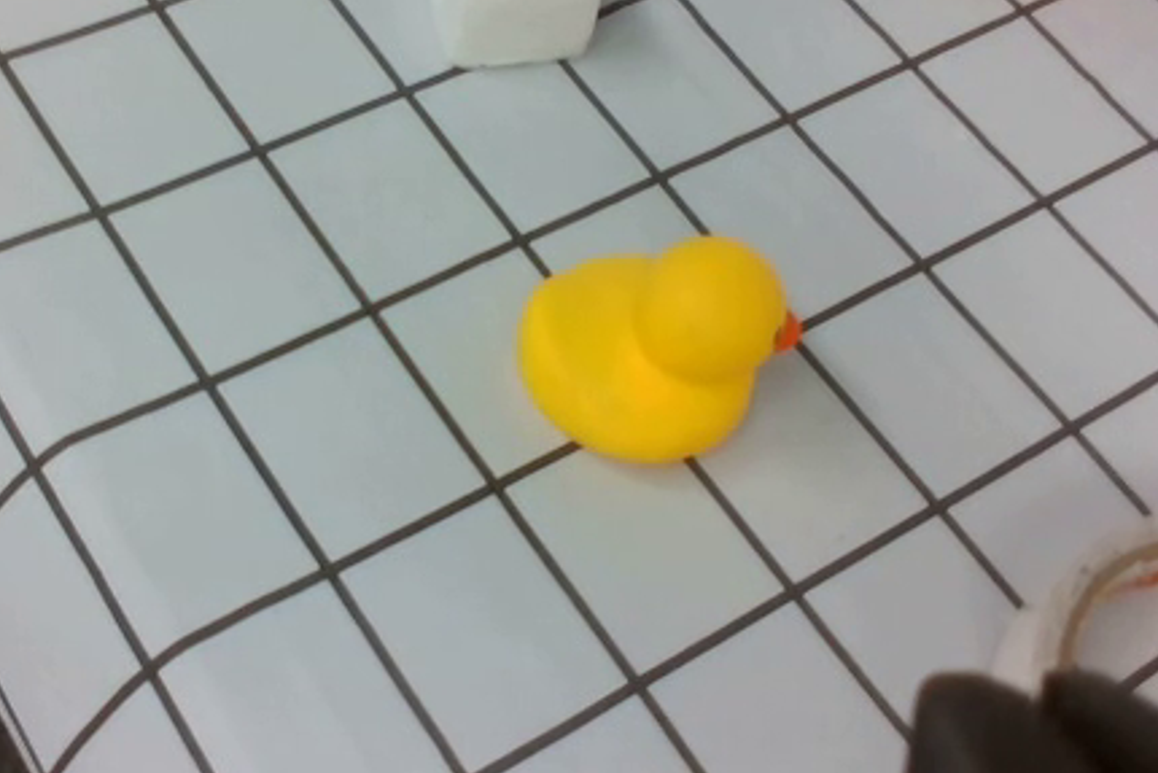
the yellow duck @ (653, 354) physical width (m):
0.058
camera depth of the yellow duck @ (653, 354) (m):
0.327
